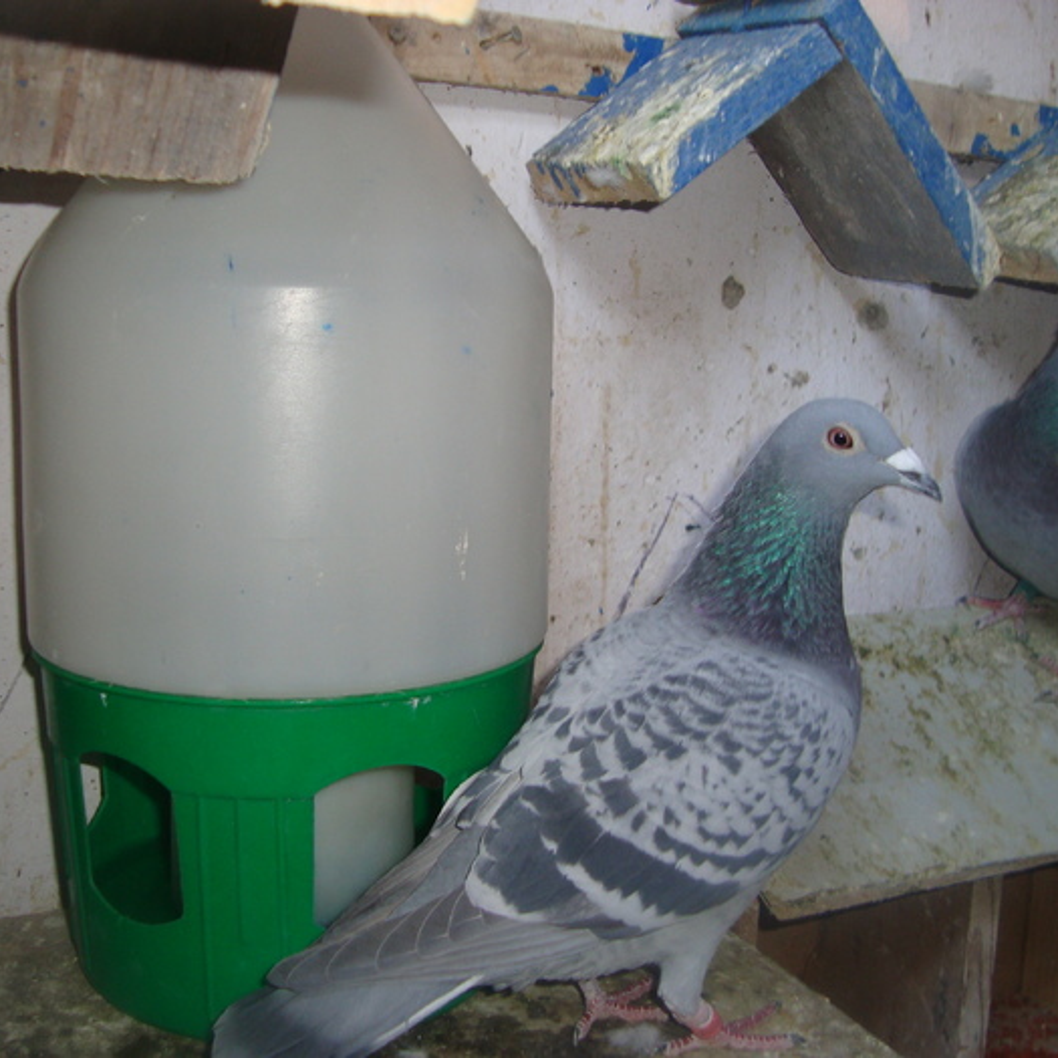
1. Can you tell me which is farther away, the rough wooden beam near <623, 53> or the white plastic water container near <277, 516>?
the rough wooden beam
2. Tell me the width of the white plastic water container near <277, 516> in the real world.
~8.5 in
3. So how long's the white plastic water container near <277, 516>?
~16.8 in
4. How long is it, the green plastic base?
~8.9 in
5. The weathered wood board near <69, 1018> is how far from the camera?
~28.7 in
